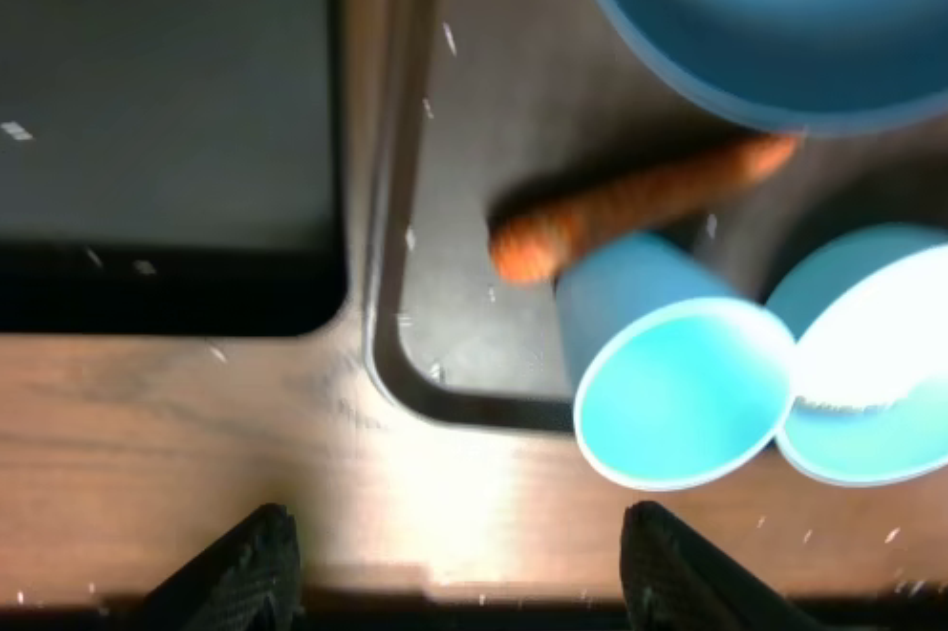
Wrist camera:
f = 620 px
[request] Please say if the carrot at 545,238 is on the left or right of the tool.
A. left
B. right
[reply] B
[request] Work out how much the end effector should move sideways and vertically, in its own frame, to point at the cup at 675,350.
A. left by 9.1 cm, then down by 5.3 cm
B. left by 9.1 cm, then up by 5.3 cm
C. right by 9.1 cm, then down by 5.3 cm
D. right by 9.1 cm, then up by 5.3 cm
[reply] C
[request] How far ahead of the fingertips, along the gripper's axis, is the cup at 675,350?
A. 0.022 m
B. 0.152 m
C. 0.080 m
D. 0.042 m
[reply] B
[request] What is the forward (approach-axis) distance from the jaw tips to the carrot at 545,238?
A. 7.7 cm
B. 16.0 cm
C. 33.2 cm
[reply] B
